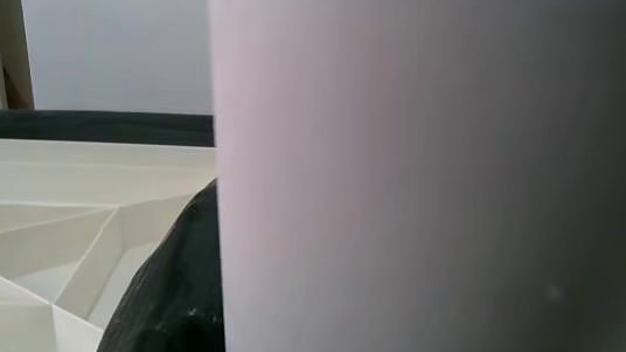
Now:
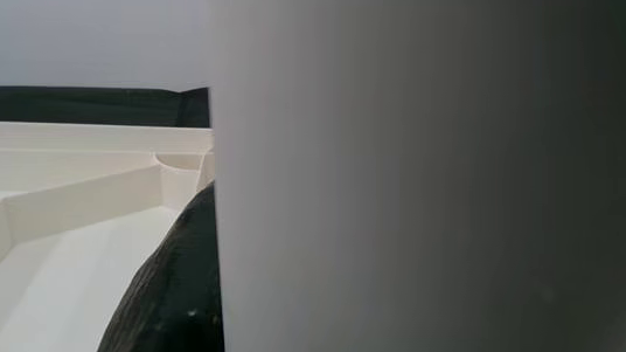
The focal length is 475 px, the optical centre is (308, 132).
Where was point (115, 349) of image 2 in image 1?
on the gripper
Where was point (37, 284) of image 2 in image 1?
hidden
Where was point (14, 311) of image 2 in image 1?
hidden
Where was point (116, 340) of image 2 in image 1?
on the gripper
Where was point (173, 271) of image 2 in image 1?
on the gripper
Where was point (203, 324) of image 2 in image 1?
on the gripper
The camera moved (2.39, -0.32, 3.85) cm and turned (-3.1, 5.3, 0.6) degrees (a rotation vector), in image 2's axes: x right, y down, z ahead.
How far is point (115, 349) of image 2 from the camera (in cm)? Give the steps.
Same point in image 1: it moves with the camera, so can't triangulate
Estimated depth ≈ 6.1 cm
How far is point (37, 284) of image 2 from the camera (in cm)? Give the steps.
Same point in image 1: hidden, so can't triangulate
Estimated depth ≈ 26.0 cm
